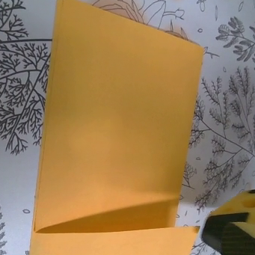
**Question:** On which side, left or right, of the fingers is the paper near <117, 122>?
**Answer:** right

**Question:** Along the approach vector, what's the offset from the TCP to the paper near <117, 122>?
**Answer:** about 59 millimeters

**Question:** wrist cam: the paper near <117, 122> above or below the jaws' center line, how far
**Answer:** up by 14 millimeters

